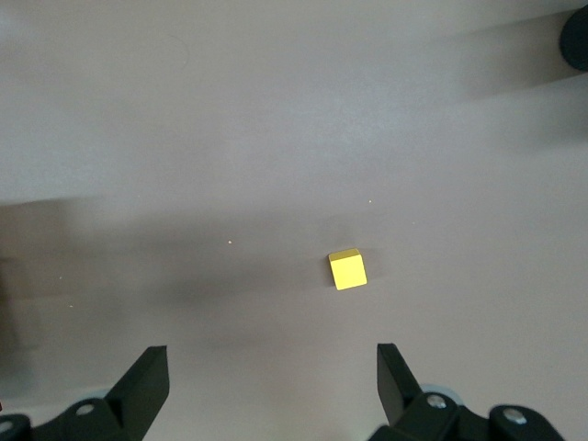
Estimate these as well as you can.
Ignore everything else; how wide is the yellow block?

0.052 meters

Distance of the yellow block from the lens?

0.557 meters

